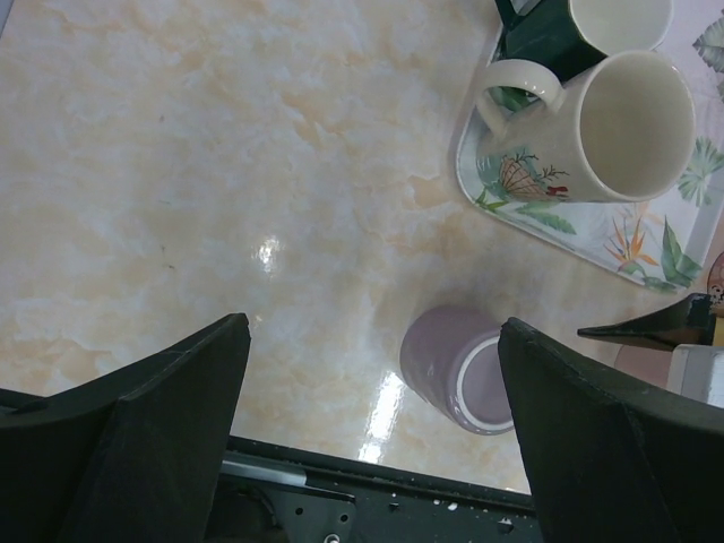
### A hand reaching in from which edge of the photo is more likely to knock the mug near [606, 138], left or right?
right

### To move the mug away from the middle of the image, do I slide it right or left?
right

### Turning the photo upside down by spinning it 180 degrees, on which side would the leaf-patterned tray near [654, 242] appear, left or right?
left

